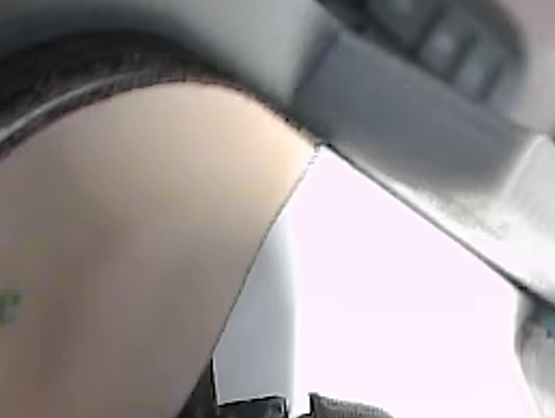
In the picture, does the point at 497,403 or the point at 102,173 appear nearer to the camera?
the point at 102,173

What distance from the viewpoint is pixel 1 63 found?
0.101 m

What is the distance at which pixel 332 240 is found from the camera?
12.7 centimetres

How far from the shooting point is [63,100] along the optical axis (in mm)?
99

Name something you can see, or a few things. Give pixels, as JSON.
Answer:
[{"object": "protective film", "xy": [41, 317]}]

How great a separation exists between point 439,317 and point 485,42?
0.614 metres

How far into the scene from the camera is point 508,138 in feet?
0.369

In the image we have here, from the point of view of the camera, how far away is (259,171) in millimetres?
115

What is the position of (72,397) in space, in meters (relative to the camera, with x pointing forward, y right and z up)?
(0.111, -0.016, -0.014)

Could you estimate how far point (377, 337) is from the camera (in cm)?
14.0

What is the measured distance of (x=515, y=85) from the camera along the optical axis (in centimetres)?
79.1

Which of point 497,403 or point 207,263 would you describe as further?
point 497,403

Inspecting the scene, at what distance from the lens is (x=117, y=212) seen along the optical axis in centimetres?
10.5

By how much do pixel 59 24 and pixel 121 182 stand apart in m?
0.012

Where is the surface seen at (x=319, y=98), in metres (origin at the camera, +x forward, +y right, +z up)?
(0.122, 0.003, 0.009)

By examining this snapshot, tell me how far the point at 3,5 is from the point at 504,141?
0.040 metres

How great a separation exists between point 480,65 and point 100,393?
25.86 inches
